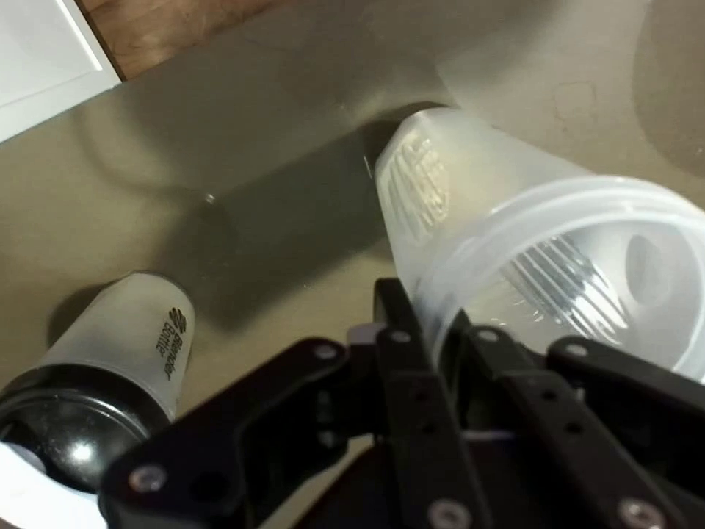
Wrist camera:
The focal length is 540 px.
d(pixel x=258, y=322, pixel x=544, y=427) (centimetres) = 31.5
d(pixel x=151, y=386, pixel x=57, y=426) (centimetres) = 4.8
d(pixel x=117, y=491, pixel x=132, y=199) (centimetres) = 29.5
shallower of pixel x=117, y=491 and pixel x=57, y=426 = pixel x=117, y=491
pixel x=544, y=427 depth value (centimetres) = 9.2
pixel x=623, y=341 distance to camera (centimetres) = 18.8
viewer distance to pixel x=151, y=386 (centimetres) = 27.2
